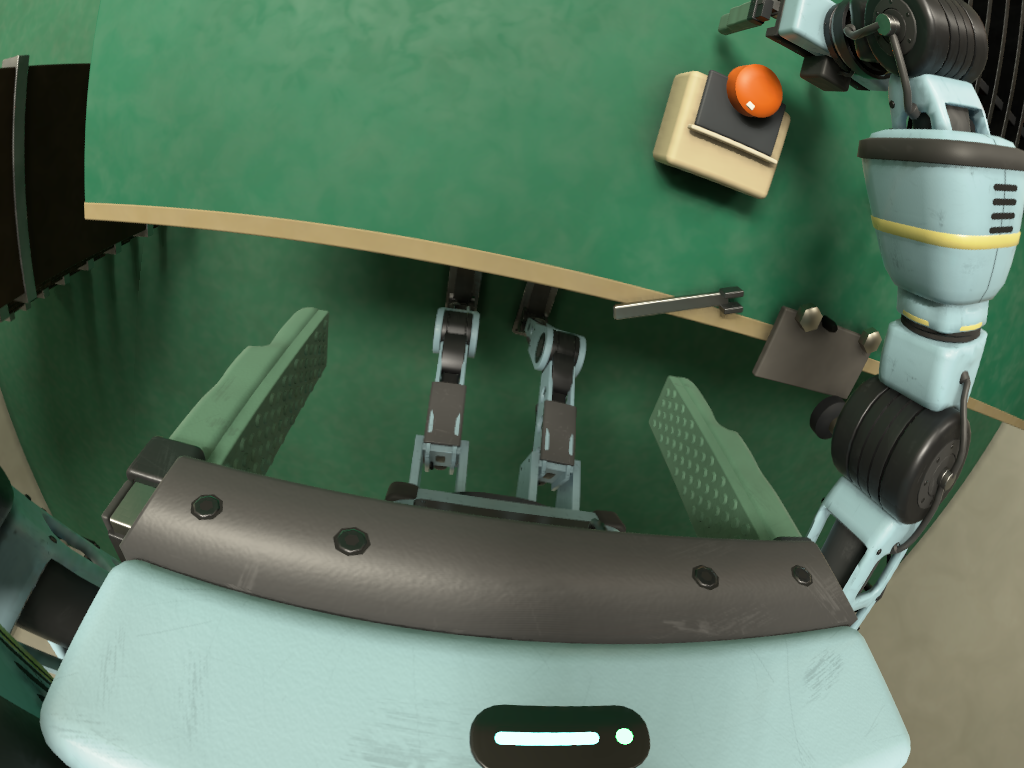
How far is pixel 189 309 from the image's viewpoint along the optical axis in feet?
4.519

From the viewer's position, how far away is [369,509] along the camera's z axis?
62 mm

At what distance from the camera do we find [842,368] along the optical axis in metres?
0.569

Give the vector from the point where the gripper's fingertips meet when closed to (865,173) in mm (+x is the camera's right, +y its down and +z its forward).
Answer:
(250, -142, 96)

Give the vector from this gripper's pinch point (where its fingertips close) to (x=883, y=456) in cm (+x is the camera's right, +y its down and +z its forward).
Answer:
(26.9, 5.6, 11.6)

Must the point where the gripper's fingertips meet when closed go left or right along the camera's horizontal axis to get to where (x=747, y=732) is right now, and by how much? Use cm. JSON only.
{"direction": "right", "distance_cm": 3.2}

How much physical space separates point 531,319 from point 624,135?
87.3 cm

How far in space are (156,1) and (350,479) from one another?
5.510 feet

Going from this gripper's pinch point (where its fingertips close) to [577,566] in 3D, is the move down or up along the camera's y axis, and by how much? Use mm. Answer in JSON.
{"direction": "down", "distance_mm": 29}

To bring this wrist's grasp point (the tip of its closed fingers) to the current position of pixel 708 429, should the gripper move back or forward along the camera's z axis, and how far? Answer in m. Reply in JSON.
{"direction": "back", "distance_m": 0.023}

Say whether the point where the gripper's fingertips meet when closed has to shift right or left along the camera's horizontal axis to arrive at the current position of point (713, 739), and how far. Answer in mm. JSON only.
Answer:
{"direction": "right", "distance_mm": 27}

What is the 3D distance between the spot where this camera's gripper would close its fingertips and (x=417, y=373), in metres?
1.421

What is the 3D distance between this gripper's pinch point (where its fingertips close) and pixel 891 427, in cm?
30.0

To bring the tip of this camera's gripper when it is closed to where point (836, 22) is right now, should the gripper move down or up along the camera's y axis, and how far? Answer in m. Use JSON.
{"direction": "up", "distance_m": 0.261}

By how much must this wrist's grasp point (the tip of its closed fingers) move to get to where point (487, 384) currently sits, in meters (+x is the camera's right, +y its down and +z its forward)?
(-0.076, 0.006, 1.419)

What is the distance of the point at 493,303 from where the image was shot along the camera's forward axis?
1.428 meters

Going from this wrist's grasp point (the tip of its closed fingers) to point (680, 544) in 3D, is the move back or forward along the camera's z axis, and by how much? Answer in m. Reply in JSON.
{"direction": "back", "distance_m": 0.084}

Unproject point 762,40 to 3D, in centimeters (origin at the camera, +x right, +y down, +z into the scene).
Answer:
(26.9, -37.0, 37.5)

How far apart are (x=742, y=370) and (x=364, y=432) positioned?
136.7cm

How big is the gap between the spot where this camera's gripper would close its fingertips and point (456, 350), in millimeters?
781
